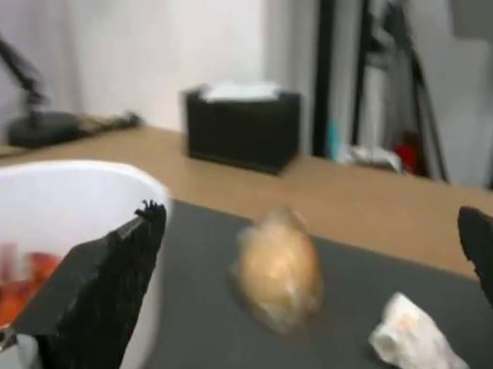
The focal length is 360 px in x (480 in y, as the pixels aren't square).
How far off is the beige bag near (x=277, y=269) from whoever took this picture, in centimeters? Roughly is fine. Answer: 34 cm
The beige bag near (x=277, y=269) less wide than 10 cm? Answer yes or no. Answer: yes
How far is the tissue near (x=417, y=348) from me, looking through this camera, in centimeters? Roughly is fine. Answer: 28 cm
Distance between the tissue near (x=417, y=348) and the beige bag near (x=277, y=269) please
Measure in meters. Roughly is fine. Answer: 0.13 m
